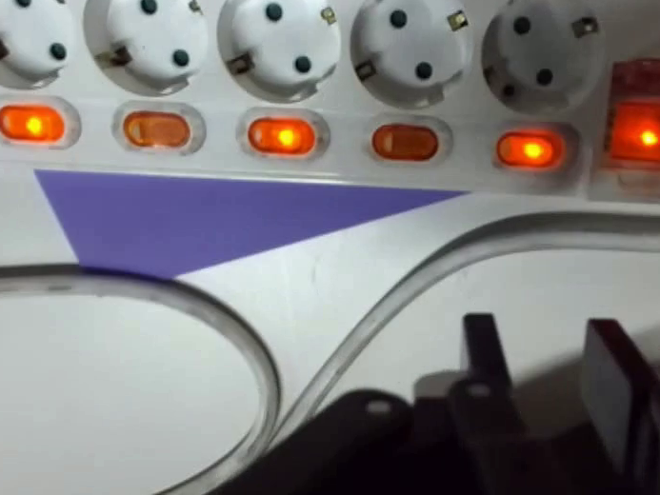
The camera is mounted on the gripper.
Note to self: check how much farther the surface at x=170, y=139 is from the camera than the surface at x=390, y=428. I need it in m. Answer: 0.134 m
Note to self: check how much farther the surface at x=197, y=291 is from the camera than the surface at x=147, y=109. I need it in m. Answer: 0.062 m
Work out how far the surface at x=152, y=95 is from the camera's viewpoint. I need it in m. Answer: 0.242 m
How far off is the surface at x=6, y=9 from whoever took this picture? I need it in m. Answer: 0.255 m
